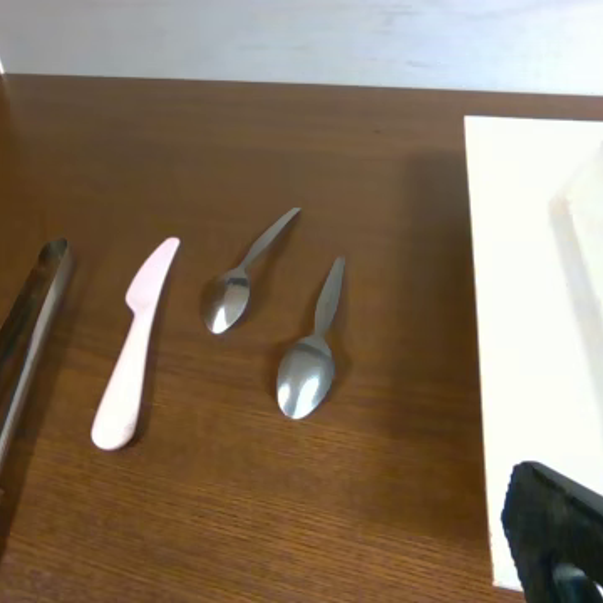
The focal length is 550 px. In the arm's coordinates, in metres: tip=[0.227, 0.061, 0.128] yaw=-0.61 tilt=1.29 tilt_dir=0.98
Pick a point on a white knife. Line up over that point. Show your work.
White knife: pixel (119, 407)
Going straight down, the gripper lands: below the image
Error right in the image ≈ -0.076 m
Error up in the image ≈ 0.120 m
Image right, in the arm's axes = (cos(yaw), sin(yaw)) = (cos(-0.61), sin(-0.61)) = (0.820, -0.573)
Image up, in the arm's axes = (-sin(yaw), cos(yaw)) = (0.573, 0.820)
Move = error right · image right + error up · image up = -0.076 · (0.820, -0.573) + 0.120 · (0.573, 0.820) = (0.006, 0.142) m
Target = tip + move = (0.227, 0.061) + (0.006, 0.142) = (0.233, 0.203) m
Length of the move = √(0.006² + 0.142²) = 0.142 m
Lined up before moving (within 0.02 m)? 0.142 ≥ 0.02, so no
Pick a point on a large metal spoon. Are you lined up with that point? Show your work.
Large metal spoon: pixel (226, 295)
Going straight down, the gripper lands: below the image
Error right in the image ≈ -0.024 m
Error up in the image ≈ 0.195 m
Image right, in the arm's axes = (cos(yaw), sin(yaw)) = (cos(-0.61), sin(-0.61)) = (0.820, -0.573)
Image up, in the arm's axes = (-sin(yaw), cos(yaw)) = (0.573, 0.820)
Move = error right · image right + error up · image up = -0.024 · (0.820, -0.573) + 0.195 · (0.573, 0.820) = (0.092, 0.174) m
Target = tip + move = (0.227, 0.061) + (0.092, 0.174) = (0.319, 0.235) m
Length of the move = √(0.092² + 0.174²) = 0.197 m
Lined up (within 0.02 m)? 0.197 ≥ 0.02, so no
